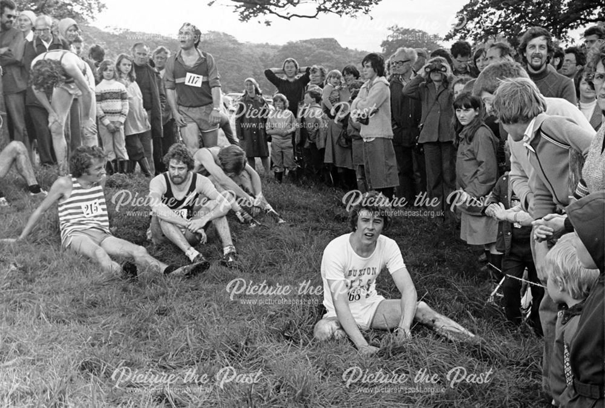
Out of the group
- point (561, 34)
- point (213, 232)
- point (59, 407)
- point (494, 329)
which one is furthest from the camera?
point (561, 34)

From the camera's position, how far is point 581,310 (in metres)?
2.56

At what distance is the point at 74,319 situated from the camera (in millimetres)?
4781

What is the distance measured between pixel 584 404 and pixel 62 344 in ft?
11.3

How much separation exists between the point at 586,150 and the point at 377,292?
7.25 feet

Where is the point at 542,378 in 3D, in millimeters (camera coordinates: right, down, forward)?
(1489, 1081, 3699)

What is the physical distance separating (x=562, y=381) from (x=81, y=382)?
111 inches

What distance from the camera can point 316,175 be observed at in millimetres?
10344

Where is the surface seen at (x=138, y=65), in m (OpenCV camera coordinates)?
(-2.71, -2.29, 9.87)

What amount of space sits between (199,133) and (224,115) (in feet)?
7.20

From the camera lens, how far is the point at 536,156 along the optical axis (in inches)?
147

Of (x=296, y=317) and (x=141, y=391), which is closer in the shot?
(x=141, y=391)

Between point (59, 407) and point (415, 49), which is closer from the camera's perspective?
point (59, 407)

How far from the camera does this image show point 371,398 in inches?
147

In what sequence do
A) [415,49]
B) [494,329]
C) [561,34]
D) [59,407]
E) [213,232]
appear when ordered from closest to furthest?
[59,407]
[494,329]
[213,232]
[415,49]
[561,34]

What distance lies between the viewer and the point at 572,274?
2654mm

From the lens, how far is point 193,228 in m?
6.54

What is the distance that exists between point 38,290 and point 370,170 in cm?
431

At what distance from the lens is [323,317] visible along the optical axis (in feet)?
15.5

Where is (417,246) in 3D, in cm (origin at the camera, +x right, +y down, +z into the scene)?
(129, 48, 671)

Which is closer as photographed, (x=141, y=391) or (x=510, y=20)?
(x=141, y=391)

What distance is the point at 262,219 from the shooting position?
7.75m

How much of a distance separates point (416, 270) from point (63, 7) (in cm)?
1439
